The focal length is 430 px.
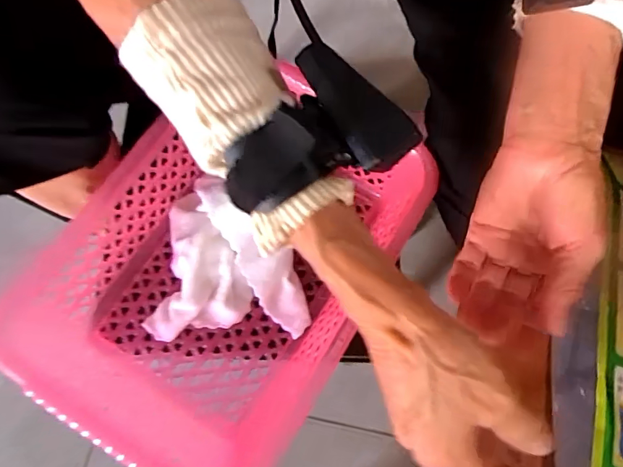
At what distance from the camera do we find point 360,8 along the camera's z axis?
957mm

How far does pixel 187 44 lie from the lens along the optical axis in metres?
0.192

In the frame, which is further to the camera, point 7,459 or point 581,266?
point 7,459

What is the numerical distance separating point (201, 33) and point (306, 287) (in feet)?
0.810

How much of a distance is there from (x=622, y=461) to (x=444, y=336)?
14.9cm

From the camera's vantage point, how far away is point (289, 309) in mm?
375

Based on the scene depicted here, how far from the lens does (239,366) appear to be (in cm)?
36.8

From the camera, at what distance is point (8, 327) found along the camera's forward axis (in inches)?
11.57

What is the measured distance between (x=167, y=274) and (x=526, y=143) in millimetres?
298

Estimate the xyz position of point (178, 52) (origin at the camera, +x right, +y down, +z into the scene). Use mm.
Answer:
(-58, -80, 191)

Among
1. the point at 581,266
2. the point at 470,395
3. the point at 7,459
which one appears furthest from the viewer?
the point at 7,459

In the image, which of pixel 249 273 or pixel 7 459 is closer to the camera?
pixel 249 273

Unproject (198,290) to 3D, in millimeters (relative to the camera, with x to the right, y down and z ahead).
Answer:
(-92, 46, 353)

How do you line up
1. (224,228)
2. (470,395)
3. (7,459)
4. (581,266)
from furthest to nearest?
(7,459)
(224,228)
(581,266)
(470,395)

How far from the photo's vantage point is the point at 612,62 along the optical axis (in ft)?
0.801

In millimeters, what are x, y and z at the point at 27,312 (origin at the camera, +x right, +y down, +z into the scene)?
(-203, 57, 310)

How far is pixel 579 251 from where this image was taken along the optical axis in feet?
0.793

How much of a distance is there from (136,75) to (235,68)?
53 mm

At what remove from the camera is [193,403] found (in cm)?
35.5

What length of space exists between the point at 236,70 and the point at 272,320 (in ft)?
0.775

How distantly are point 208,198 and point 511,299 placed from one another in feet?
0.811

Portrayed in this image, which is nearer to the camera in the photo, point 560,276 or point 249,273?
point 560,276

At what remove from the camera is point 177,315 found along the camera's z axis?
14.05 inches
